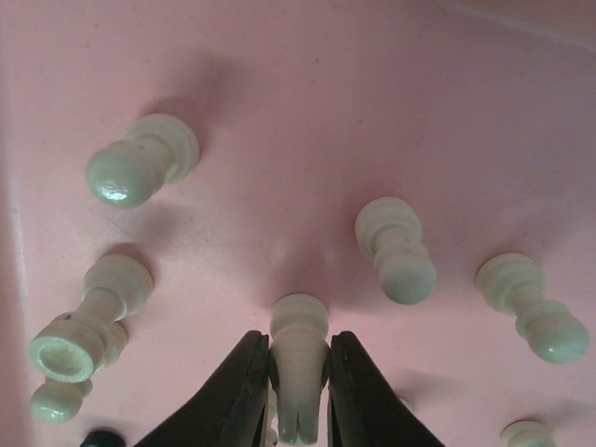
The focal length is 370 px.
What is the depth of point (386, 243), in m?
0.08
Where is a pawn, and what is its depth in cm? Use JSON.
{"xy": [155, 154], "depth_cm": 7.1}
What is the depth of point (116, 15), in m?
0.07
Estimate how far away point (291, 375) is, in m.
0.08
